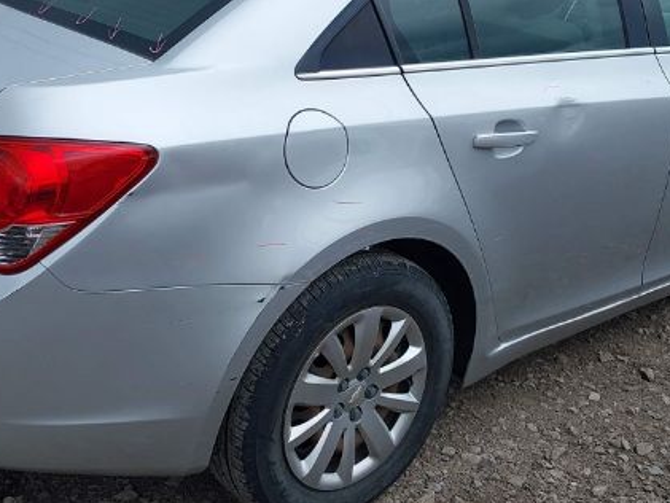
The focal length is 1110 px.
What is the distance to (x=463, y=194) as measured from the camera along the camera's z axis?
2.84 metres

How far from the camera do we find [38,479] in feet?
9.79

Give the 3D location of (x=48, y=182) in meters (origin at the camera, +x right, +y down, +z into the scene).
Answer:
(-0.57, -0.14, 2.22)

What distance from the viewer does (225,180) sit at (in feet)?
7.79

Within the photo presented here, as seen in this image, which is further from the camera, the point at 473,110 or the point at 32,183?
the point at 473,110

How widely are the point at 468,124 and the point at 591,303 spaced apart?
908 mm

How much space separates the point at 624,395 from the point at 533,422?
0.39 metres

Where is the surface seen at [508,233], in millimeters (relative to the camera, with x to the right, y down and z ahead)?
(472, -51, 3011)

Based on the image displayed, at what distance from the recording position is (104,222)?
89.1 inches

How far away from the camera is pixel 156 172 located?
7.51 ft

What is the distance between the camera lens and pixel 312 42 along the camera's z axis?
8.53 ft

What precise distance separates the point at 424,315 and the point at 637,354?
1.34 m

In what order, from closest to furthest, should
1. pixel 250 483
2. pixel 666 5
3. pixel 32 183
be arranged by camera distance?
1. pixel 32 183
2. pixel 250 483
3. pixel 666 5

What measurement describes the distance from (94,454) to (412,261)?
0.92 m

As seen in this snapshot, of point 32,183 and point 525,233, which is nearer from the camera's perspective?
point 32,183

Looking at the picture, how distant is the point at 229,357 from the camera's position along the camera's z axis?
2472mm

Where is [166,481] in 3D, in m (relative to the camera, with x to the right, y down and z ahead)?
(-0.45, 0.62, 3.04)

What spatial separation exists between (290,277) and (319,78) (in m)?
0.48

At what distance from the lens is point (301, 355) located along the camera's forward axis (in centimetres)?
259

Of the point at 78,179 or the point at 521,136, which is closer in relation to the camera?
the point at 78,179

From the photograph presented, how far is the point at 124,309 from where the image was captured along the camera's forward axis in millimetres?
2325

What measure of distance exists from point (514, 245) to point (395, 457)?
66 cm

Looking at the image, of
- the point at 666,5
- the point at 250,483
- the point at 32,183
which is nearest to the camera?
the point at 32,183
